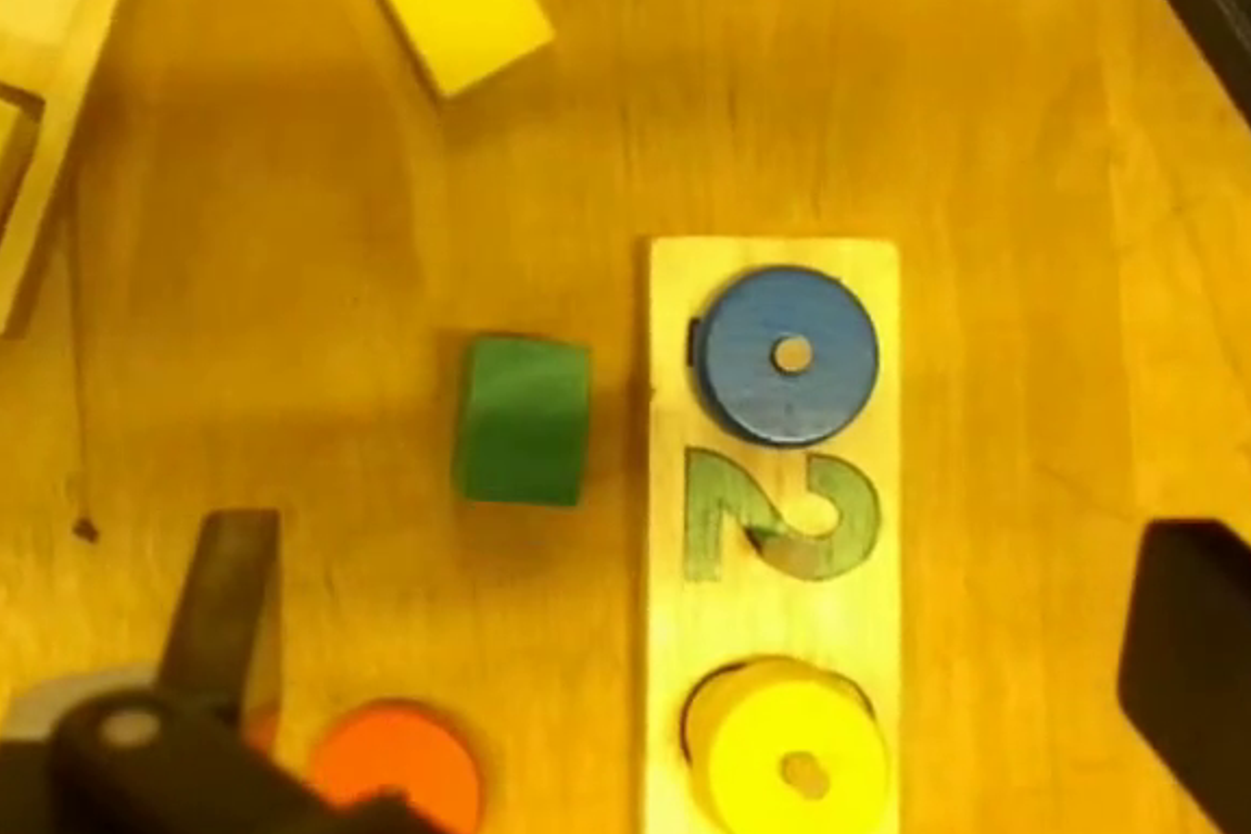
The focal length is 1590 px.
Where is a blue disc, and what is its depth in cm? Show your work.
Position in the image: (787, 335)
Edge pixels: (714, 301), (858, 414)
Span in pixels = sqrt((858 - 714)^2 + (414 - 301)^2) = 183 px
True span: about 3.7 cm
Depth = focal length * true span / span in pixels = 1590 * 3.7 / 183 = 32.1 cm
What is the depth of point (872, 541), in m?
0.340
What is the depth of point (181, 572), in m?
0.343
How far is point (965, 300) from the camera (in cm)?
34.7
